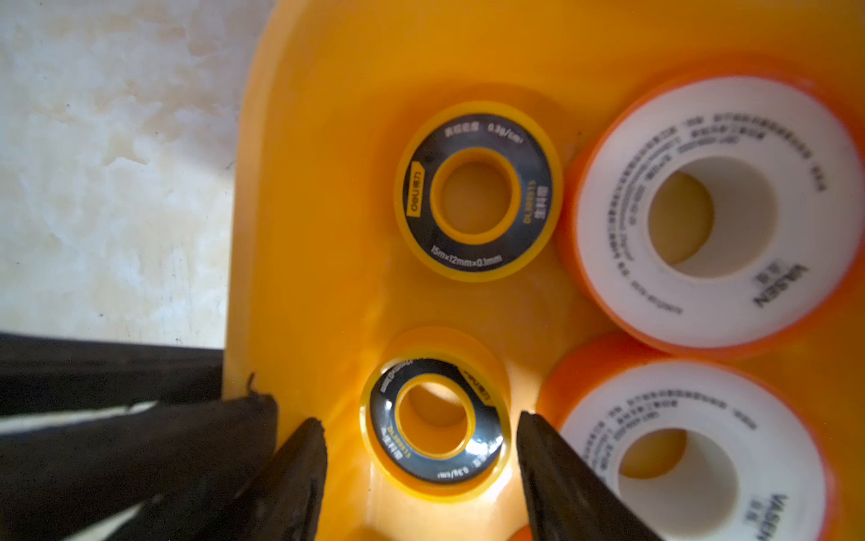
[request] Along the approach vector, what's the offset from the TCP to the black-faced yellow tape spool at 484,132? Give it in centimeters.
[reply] Roughly 4.8 centimeters ahead of the tips.
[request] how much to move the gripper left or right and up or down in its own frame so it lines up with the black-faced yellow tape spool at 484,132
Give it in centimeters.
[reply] It's 2.0 centimeters right and 7.9 centimeters up.
